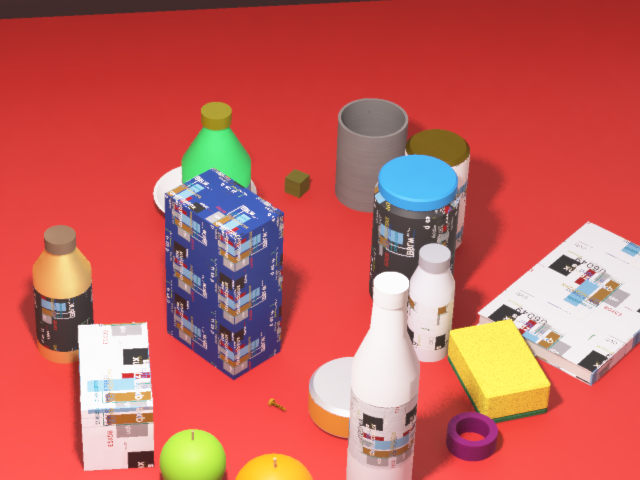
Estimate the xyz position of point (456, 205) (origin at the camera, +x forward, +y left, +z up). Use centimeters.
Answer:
(205.8, -13.3, 3.4)

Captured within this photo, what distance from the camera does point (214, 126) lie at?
2.043 metres

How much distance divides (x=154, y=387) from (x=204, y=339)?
6.8 centimetres

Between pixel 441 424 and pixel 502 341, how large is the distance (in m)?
0.106

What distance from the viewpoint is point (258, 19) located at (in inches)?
100.80

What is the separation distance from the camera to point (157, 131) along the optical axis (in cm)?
236.7

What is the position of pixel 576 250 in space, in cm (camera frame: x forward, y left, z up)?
(219.1, -26.6, -1.1)

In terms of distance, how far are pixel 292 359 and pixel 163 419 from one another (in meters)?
0.151

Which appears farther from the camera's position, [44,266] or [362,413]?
[44,266]

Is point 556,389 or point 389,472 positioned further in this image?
point 556,389

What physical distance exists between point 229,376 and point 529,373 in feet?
0.948

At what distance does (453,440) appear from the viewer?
1.958 metres

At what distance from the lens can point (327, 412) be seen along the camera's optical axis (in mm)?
1966

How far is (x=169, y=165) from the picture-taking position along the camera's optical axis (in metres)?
2.317

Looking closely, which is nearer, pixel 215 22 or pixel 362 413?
pixel 362 413

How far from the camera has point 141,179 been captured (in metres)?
2.295

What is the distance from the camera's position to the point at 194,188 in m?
1.994
